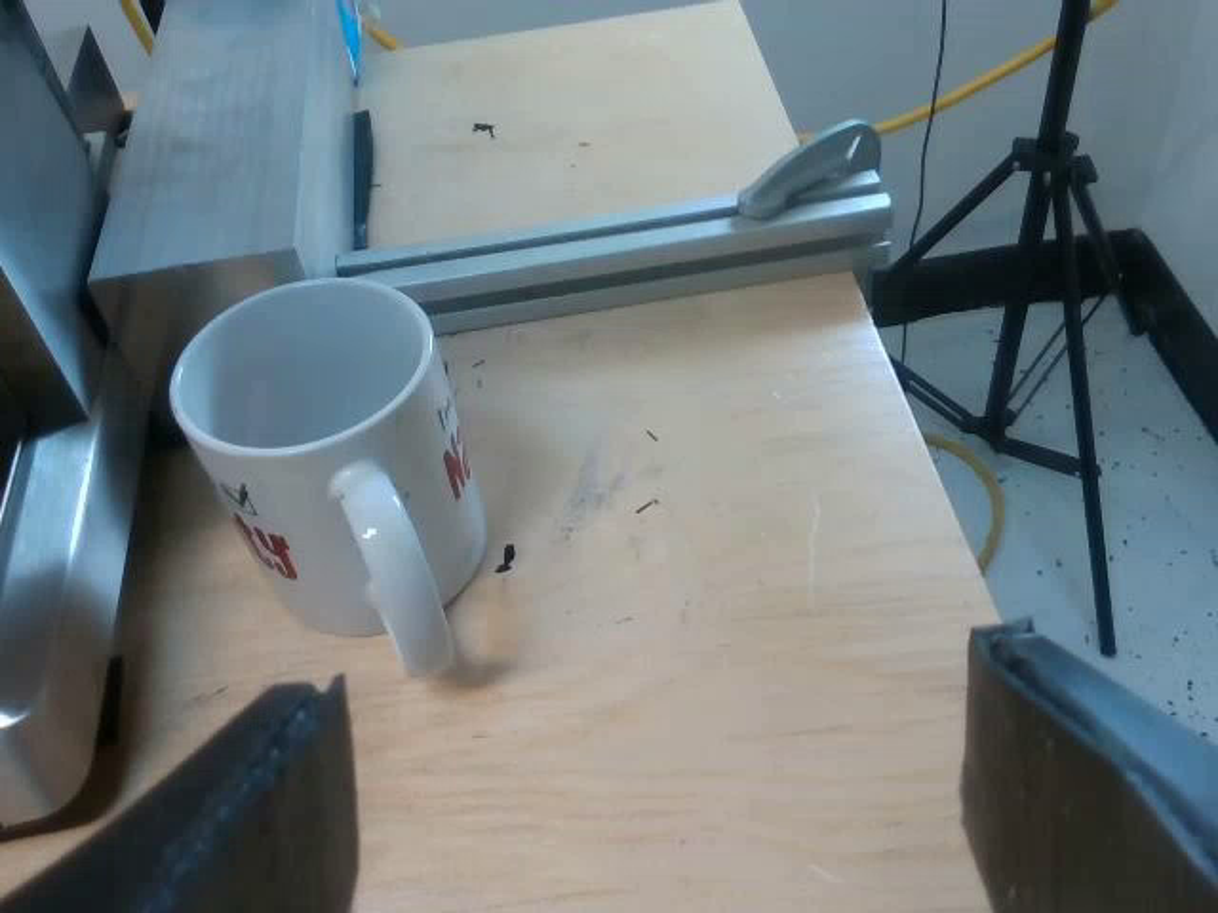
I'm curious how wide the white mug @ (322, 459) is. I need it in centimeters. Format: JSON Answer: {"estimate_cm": 7.7}
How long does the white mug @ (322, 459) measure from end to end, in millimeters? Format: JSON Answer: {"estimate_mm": 128}
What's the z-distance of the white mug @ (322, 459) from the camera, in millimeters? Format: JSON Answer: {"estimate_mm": 336}
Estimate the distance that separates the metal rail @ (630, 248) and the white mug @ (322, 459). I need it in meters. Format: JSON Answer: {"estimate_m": 0.200}
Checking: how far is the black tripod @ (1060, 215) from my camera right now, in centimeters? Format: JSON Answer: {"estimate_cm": 113.5}
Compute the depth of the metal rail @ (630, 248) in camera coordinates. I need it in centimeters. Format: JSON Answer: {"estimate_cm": 49.0}
